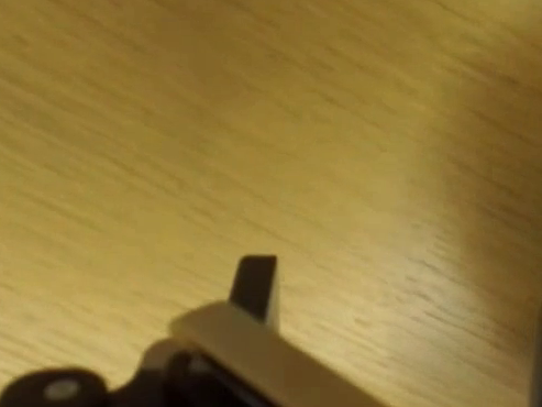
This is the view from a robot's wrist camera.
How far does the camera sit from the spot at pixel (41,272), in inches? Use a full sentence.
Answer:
The spot at pixel (41,272) has a depth from the camera of 8.8 inches.
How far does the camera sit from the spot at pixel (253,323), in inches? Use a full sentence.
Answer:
The camera depth at the spot at pixel (253,323) is 4.6 inches.
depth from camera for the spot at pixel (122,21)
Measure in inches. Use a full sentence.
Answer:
Relative to the camera, the spot at pixel (122,21) sits at a depth of 7.6 inches.
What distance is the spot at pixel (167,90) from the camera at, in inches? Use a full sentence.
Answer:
From the viewpoint of this photo, the spot at pixel (167,90) is 7.8 inches away.
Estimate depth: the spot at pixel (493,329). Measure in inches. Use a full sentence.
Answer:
The spot at pixel (493,329) lies at roughly 8.6 inches from the camera.
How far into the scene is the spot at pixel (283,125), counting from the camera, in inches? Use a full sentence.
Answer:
The distance between the lens and the spot at pixel (283,125) is 7.8 inches.
